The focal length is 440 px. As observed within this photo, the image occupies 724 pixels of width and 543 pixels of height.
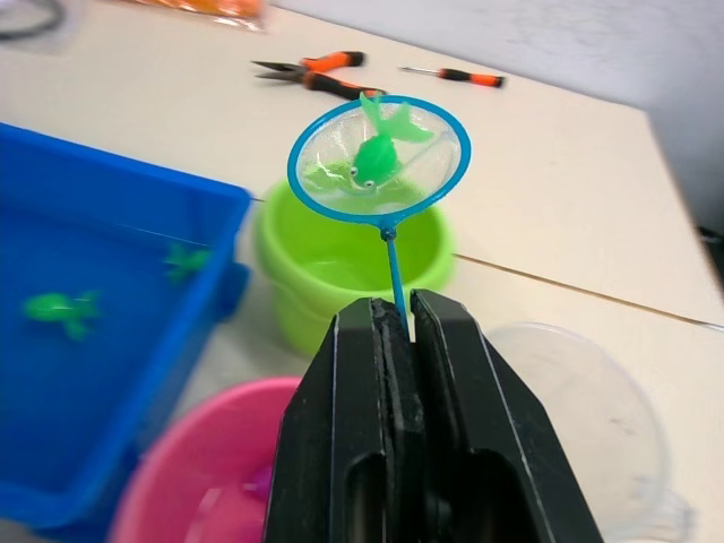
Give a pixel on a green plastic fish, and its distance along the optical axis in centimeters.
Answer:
(376, 154), 18.3 centimeters

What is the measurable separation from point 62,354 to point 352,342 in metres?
0.25

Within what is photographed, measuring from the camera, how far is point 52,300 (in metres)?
0.26

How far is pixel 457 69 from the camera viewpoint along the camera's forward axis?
59.6 centimetres

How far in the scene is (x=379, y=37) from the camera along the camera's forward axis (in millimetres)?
610

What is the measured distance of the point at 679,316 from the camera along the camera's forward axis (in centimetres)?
38.7

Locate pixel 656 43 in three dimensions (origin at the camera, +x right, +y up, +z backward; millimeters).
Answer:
(378, 288, -562)

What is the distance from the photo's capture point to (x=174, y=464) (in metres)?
0.18

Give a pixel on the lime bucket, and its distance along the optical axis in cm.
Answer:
(345, 266), 31.6 cm

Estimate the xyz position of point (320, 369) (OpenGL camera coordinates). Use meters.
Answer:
(-0.006, -0.016, -0.068)

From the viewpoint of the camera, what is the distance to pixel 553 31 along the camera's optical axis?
0.57m

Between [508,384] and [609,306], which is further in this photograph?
[609,306]

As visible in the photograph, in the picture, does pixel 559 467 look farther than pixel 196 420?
No

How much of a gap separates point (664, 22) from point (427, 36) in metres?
0.29

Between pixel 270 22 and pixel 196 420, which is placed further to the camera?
pixel 270 22

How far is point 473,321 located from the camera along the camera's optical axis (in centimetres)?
7.4

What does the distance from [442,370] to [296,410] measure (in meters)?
0.02

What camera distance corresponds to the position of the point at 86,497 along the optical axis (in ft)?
0.52

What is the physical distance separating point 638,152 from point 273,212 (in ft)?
1.77
